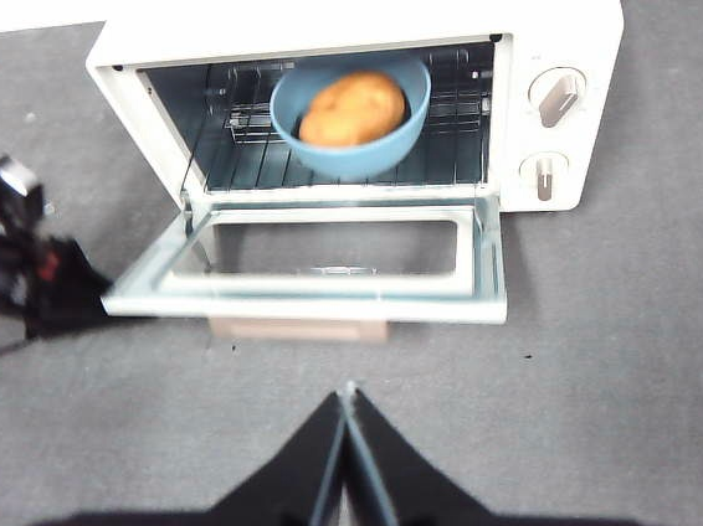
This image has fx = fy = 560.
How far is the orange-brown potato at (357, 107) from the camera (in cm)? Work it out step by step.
True size ≈ 8.2 cm
Opposite edges: (300, 127), (401, 93)
Size in the image = √((401 - 300)² + (127 - 93)²) = 107 px
Depth = focal length × true size / size in the image = 560 × 8.2 / 107 = 42.9 cm
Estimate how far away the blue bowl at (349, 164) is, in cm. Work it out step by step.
True size ≈ 11.6 cm
Opposite edges: (272, 119), (425, 116)
Size in the image = √((425 - 272)² + (119 - 116)²) = 153 px
Depth = focal length × true size / size in the image = 560 × 11.6 / 153 = 42.5 cm
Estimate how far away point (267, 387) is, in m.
0.463
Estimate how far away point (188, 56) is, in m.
0.381
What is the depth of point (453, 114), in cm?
50.9
